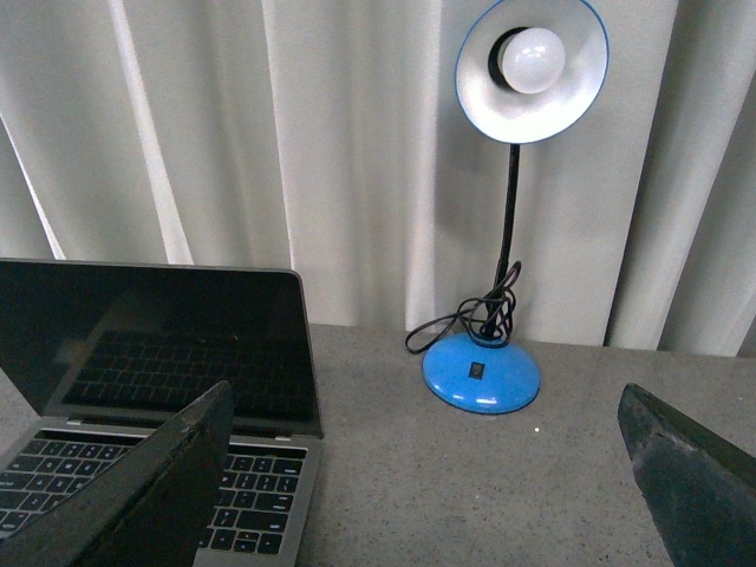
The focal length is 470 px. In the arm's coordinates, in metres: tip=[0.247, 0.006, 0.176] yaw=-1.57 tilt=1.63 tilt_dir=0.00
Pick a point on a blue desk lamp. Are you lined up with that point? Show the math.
Blue desk lamp: pixel (482, 376)
Spot straight below the gripper: below the image
Offset right in the image ~ 0.103 m
Offset up in the image ~ 0.345 m
Image right, in the arm's axes = (cos(yaw), sin(yaw)) = (cos(-1.57), sin(-1.57)) = (0.001, -1.000)
Image up, in the arm's axes = (-sin(yaw), cos(yaw)) = (1.000, 0.001)
Move = offset right * image right + offset up * image up = 0.103 * (0.001, -1.000) + 0.345 * (1.000, 0.001) = (0.345, -0.103) m
Target = tip + move = (0.247, 0.006) + (0.345, -0.103) = (0.592, -0.097) m
Distance to move = sqrt(0.345**2 + (-0.103)**2) = 0.360 m
Lined up (within 0.02 m)? 0.360 >= 0.02, so no
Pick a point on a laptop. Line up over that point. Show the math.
Laptop: pixel (155, 365)
Spot straight below the gripper: below the image
Offset right in the image ~ -0.210 m
Offset up in the image ~ 0.263 m
Image right, in the arm's axes = (cos(yaw), sin(yaw)) = (cos(-1.57), sin(-1.57)) = (0.001, -1.000)
Image up, in the arm's axes = (-sin(yaw), cos(yaw)) = (1.000, 0.001)
Move = offset right * image right + offset up * image up = -0.210 * (0.001, -1.000) + 0.263 * (1.000, 0.001) = (0.263, 0.210) m
Target = tip + move = (0.247, 0.006) + (0.263, 0.210) = (0.510, 0.216) m
Distance to move = sqrt(0.263**2 + 0.210**2) = 0.337 m
Already lined up (within 0.02 m)? 0.337 >= 0.02, so no
